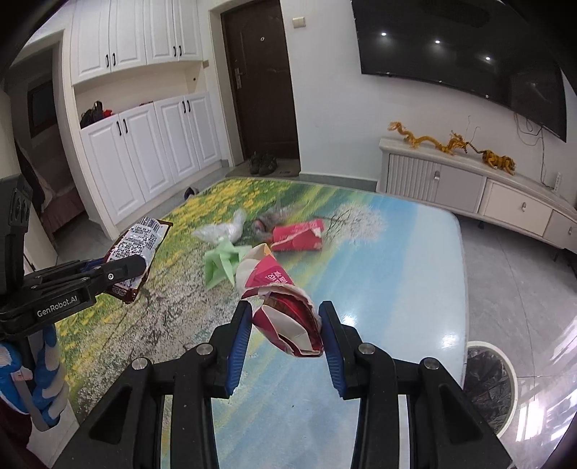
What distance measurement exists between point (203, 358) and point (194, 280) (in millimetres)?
228

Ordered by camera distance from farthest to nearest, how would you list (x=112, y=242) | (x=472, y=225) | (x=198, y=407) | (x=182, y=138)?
(x=182, y=138), (x=112, y=242), (x=472, y=225), (x=198, y=407)

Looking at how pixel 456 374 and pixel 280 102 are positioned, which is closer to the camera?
pixel 456 374

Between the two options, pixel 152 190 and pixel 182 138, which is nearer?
pixel 152 190

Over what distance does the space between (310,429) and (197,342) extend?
5.51 inches

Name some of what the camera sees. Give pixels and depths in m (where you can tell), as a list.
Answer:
- red carton (297, 236): 0.282 m
- black liner (487, 382)
- white plastic bag (224, 231): 0.314 m
- grey crumpled wrapper (264, 222): 0.330 m
- TV bench (468, 184): 0.823 m
- table (396, 260): 0.263 m

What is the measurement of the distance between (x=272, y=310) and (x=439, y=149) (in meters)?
1.361

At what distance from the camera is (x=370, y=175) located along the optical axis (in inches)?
53.74

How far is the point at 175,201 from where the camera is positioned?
5.756 ft

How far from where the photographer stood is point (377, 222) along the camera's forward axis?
33.4 centimetres

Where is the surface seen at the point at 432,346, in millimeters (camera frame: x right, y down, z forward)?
(143, 92, 165)

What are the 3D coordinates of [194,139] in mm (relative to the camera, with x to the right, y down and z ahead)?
(-903, -1128, 1899)

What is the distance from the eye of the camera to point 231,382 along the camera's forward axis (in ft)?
0.222

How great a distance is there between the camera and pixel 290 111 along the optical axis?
6.137 ft

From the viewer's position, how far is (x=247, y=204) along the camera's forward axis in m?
0.434

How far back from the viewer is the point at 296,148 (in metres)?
2.094

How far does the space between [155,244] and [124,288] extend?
0.054m

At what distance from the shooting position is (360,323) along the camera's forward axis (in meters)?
0.203
